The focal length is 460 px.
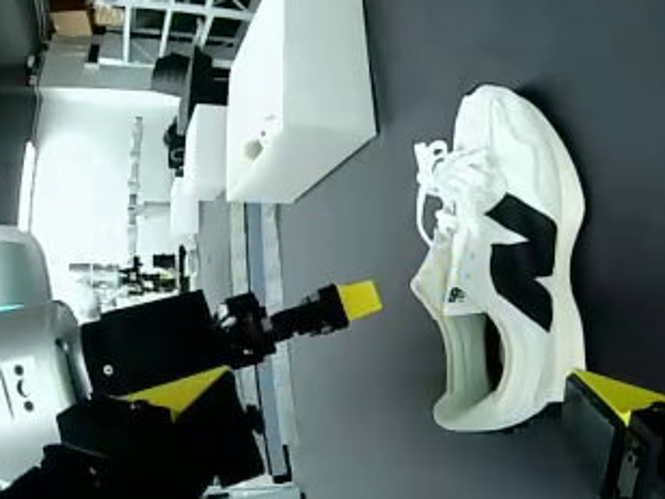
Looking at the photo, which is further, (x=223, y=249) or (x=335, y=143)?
(x=223, y=249)

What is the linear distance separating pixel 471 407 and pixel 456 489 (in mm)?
222

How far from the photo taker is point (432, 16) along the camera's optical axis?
495 mm

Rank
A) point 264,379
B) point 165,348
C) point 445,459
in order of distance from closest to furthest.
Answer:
point 165,348
point 445,459
point 264,379

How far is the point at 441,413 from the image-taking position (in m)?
0.33

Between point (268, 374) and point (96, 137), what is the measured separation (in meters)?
4.30

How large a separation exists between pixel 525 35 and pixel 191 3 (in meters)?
4.25

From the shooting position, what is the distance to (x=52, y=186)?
426.2cm

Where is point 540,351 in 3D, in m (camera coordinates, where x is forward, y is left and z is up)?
(0.305, -0.151, -0.078)

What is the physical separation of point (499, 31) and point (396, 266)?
1.042 feet

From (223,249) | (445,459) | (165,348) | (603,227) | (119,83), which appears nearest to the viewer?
(165,348)

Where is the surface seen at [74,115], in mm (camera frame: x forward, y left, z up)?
(4394, 2983, 1414)

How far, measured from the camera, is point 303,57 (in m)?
0.59

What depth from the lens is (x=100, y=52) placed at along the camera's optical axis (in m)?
4.36

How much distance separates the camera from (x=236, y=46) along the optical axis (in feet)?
15.31

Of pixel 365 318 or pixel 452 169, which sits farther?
pixel 365 318

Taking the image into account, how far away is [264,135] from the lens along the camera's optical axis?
83.1cm

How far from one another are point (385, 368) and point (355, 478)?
0.27 m

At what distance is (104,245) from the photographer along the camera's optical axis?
439.0 centimetres

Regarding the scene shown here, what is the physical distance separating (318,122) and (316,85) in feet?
0.18

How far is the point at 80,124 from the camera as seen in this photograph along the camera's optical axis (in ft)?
14.49

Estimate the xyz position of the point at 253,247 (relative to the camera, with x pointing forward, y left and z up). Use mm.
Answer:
(1336, 235, 4)

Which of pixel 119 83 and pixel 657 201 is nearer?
pixel 657 201
